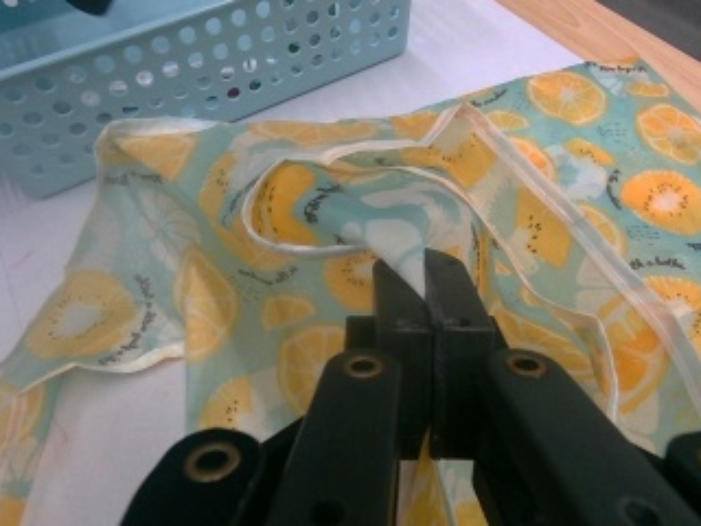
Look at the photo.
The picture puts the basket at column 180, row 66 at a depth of 27cm.
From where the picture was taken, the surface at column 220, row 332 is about 21cm away.
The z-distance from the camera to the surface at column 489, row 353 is 8cm.
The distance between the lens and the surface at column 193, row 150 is 19cm.
